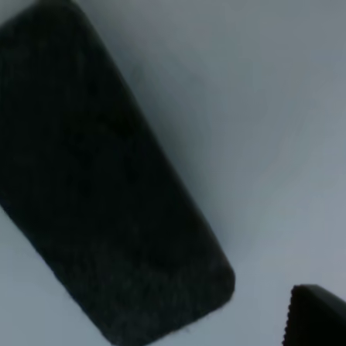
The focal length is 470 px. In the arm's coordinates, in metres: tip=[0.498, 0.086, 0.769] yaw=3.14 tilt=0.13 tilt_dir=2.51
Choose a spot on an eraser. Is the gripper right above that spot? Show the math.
Eraser: pixel (81, 171)
Spot straight below the gripper: (117, 244)
Error right in the image ≈ -0.010 m
Error up in the image ≈ 0.025 m
Image right, in the arm's axes = (cos(yaw), sin(yaw)) = (cos(3.14), sin(3.14)) = (-1.000, 0.002)
Image up, in the arm's axes = (-sin(yaw), cos(yaw)) = (-0.002, -1.000)
Move = error right × image right + error up × image up = -0.010 × (-1.000, 0.002) + 0.025 × (-0.002, -1.000) = (0.010, -0.025) m
New position = tip + move = (0.498, 0.086) + (0.010, -0.025) = (0.508, 0.061) m
Distance to move = √(0.010² + (-0.025)²) = 0.027 m
Lined up (within 0.02 m)? 0.027 ≥ 0.02, so no
